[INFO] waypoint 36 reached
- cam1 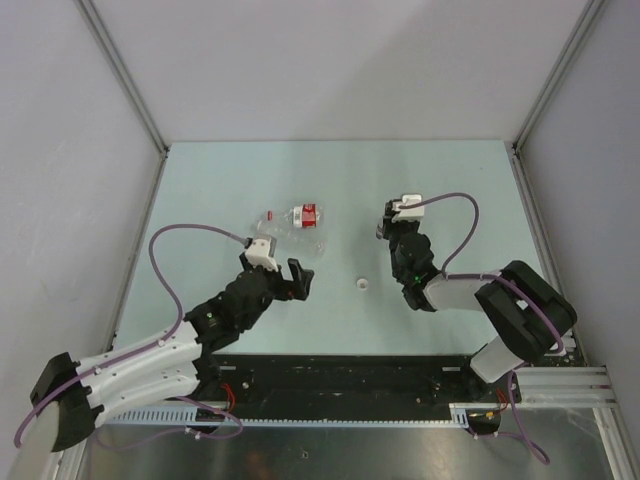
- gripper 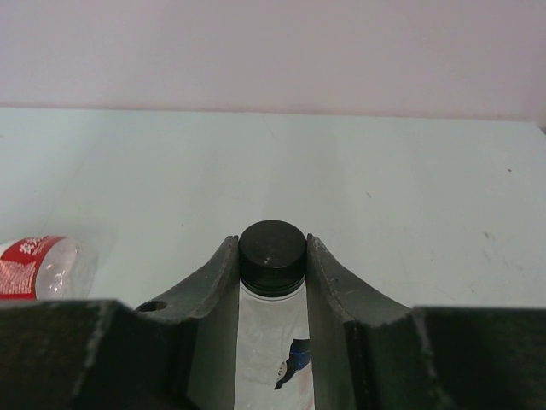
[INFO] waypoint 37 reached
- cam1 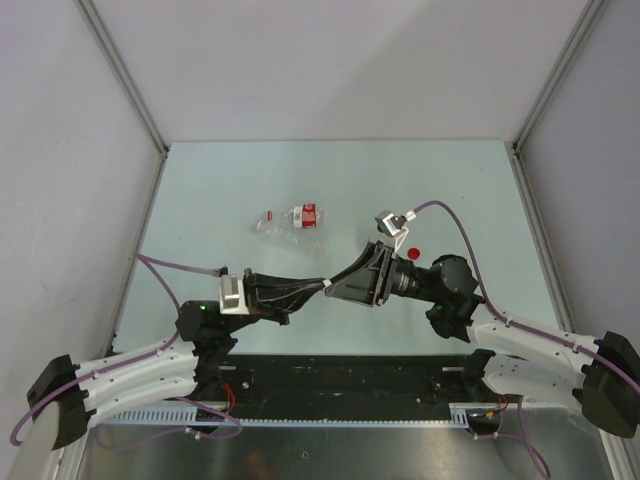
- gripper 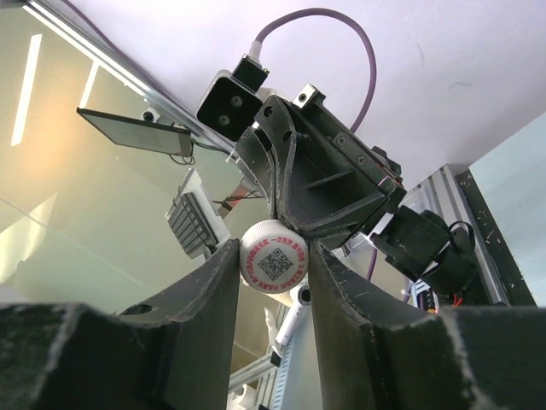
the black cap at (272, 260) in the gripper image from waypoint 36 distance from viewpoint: 13.0 cm.
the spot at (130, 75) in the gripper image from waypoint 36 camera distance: 49.2 cm.
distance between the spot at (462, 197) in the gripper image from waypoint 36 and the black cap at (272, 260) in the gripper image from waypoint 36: 36.1 cm.
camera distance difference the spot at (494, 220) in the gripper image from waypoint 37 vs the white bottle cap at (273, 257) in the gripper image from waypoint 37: 38.0 cm.
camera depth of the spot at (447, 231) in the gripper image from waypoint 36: 36.9 cm.
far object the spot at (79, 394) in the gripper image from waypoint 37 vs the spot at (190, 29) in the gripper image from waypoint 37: The spot at (190, 29) in the gripper image from waypoint 37.
